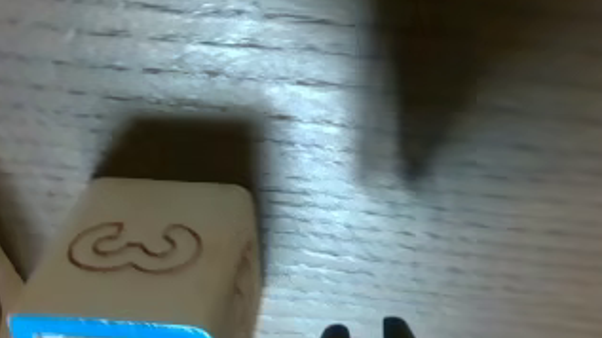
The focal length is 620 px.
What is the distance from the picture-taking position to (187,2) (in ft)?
0.293

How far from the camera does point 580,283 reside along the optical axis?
114 mm

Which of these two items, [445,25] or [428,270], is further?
[428,270]

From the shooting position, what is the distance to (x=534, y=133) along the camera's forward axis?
0.095 meters

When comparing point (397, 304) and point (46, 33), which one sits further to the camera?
point (397, 304)

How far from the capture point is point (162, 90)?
99 millimetres

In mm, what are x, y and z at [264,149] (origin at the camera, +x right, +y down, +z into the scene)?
(-6, -3, 104)

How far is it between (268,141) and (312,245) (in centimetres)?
2.5

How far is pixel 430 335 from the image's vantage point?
12.9 centimetres

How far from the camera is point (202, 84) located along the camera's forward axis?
9.8cm

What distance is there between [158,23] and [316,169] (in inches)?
1.36

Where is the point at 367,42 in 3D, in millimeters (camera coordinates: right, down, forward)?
(10, -18, 89)

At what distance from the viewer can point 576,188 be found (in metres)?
0.100

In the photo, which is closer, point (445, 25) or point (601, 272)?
point (445, 25)

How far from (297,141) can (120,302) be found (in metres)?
0.036

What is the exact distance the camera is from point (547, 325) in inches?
4.81

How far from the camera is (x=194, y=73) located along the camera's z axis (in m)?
0.097

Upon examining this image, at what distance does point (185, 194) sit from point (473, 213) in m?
0.050

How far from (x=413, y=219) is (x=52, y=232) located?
2.73 inches

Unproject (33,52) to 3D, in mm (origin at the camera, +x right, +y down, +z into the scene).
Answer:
(-41, -18, 98)

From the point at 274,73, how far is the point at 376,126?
0.018 meters
